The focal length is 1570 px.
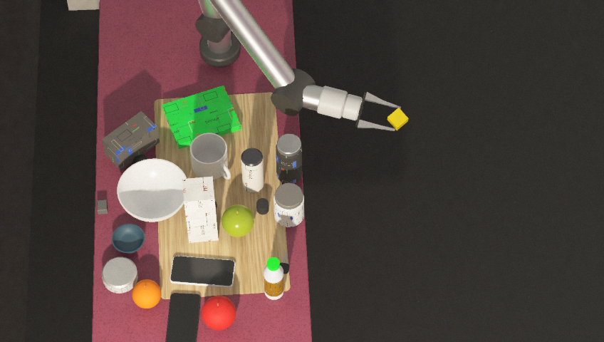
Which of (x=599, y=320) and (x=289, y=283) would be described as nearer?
(x=289, y=283)

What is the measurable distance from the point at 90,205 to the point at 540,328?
141.0cm

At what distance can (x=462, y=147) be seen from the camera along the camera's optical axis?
16.134ft

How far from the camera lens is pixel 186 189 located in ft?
12.101

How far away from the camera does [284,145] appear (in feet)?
12.504

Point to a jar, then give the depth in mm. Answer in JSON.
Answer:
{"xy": [288, 159], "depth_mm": 3817}

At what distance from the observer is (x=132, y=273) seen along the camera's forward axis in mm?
3754

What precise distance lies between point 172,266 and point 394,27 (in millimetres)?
1659

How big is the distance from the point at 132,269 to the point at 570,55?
1.953m

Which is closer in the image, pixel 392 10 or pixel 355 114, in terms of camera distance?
pixel 355 114

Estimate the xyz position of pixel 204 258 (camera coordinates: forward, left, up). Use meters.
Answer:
(3.804, 0.237, -0.213)

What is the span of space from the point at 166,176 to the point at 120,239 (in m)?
0.199

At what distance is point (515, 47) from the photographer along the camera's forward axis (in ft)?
16.801

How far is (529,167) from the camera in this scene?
4879 millimetres

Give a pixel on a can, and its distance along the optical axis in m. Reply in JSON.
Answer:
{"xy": [252, 170], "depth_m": 3.815}

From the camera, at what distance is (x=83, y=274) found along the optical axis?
4.682 meters

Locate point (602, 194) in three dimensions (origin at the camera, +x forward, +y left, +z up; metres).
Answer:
(4.830, -0.923, -0.071)

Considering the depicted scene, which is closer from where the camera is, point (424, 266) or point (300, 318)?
point (300, 318)

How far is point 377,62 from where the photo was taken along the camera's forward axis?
16.697 ft
